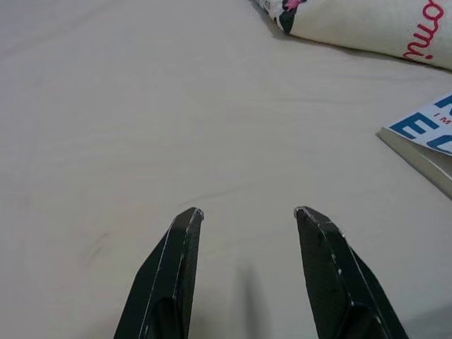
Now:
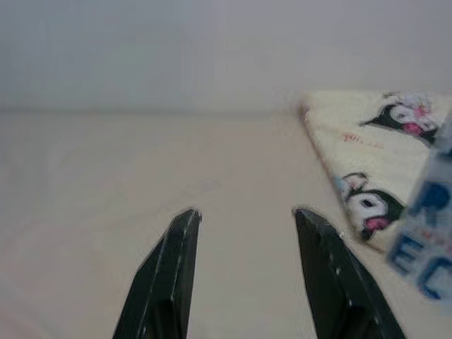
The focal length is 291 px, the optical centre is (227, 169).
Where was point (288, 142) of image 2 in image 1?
out of view
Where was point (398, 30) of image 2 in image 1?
out of view
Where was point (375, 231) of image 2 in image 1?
[297, 10]
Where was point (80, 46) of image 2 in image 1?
out of view
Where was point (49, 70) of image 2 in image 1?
out of view
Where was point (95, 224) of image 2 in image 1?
out of view
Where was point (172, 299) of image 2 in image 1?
on the gripper
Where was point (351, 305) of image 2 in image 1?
on the gripper
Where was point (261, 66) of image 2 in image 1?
out of view
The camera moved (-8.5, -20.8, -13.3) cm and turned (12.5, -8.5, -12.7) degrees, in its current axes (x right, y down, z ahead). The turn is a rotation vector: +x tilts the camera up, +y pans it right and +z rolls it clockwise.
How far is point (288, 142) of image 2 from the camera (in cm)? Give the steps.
Match in image 1: out of view, so can't triangulate
Estimated depth ≈ 83.3 cm
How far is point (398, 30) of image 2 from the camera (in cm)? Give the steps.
Match in image 1: out of view, so can't triangulate
Estimated depth ≈ 83.1 cm
